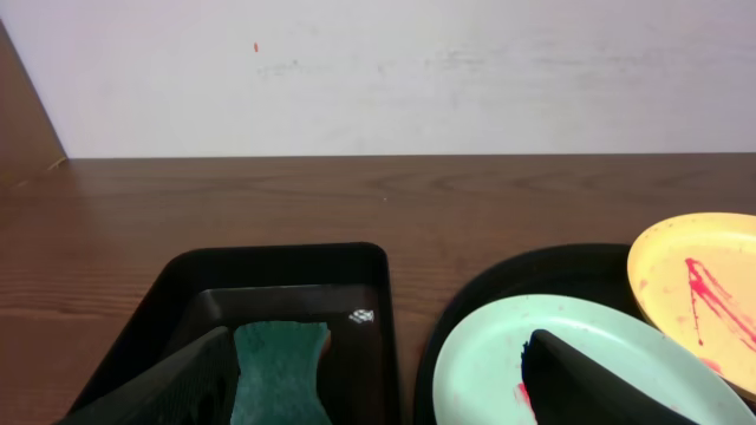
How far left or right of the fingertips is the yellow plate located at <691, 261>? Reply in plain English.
The arm's lateral step to align the jaws with the yellow plate located at <691, 261> is 0.270m to the right.
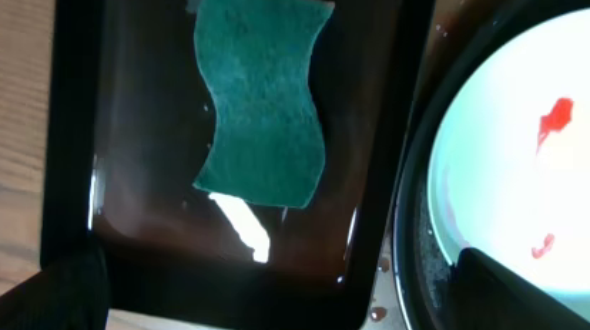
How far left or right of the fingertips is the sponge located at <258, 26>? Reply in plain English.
The arm's lateral step to align the jaws with the sponge located at <258, 26> is 0.010m to the left.
